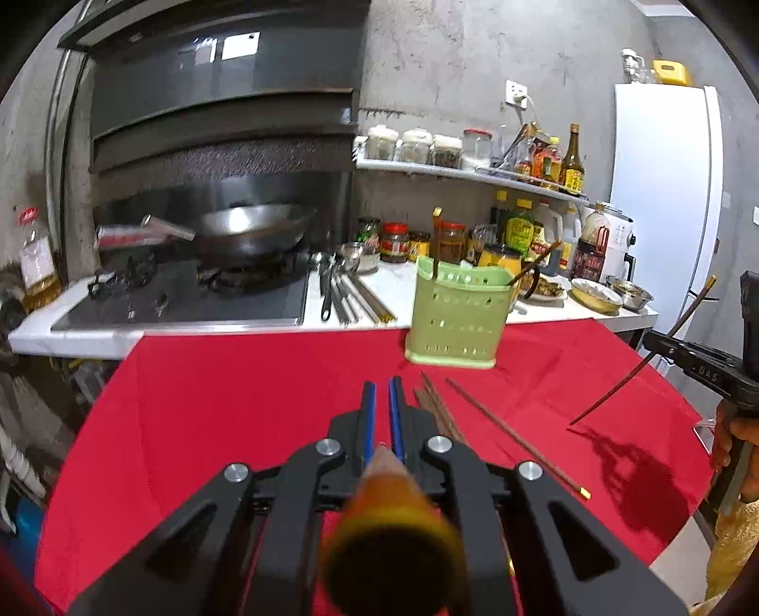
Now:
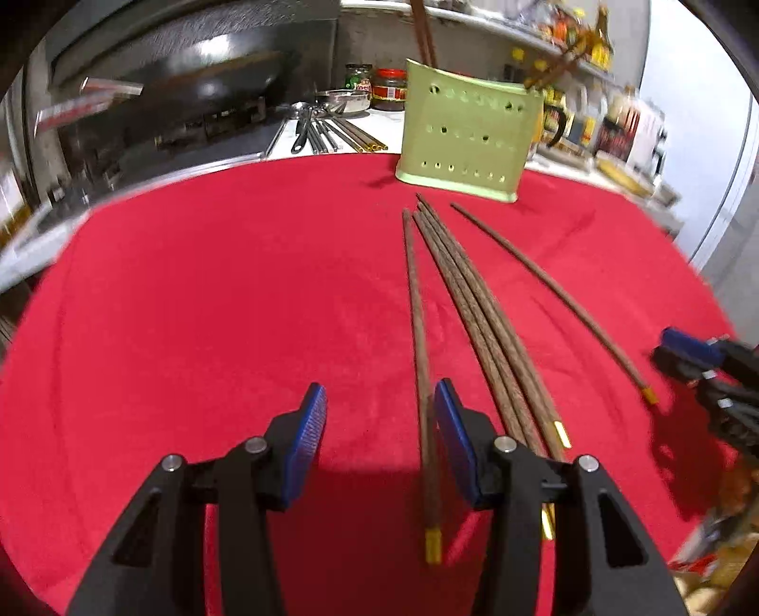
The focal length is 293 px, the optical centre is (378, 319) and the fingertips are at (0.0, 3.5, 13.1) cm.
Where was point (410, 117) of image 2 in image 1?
[417, 314]
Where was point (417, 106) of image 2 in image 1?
[422, 306]
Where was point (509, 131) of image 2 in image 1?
[489, 319]
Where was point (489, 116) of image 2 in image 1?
[474, 311]
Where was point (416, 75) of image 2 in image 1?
[422, 285]
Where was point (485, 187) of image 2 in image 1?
[471, 359]
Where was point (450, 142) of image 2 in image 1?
[446, 332]
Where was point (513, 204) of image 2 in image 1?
[491, 369]
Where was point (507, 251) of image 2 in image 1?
[483, 414]
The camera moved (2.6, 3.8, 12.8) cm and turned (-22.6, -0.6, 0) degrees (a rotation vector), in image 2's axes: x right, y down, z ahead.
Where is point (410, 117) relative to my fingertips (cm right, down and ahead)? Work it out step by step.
Match in image 1: (417, 314)
Lens distortion: too large to triangulate
Depth by eye ≈ 23.5 cm
Right of the camera ≈ 3.1 cm
Down from the camera ≈ -19.7 cm
Offset = (right, down, depth) - fingertips = (3.1, -19.7, 23.5) - (0.0, 3.5, 13.1) = (3.1, -23.2, 10.4) cm
Between the fingers? no
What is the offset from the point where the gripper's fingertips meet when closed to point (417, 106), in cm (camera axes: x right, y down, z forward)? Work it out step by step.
Match in image 1: (422, 306)
Lens distortion: too large to triangulate
Depth by eye ≈ 22.2 cm
Right of the camera ≈ 3.6 cm
Down from the camera ≈ -20.2 cm
Offset = (right, down, depth) - fingertips = (3.6, -20.2, 22.2) - (0.0, 3.5, 13.1) = (3.6, -23.7, 9.1) cm
Between the fingers? no
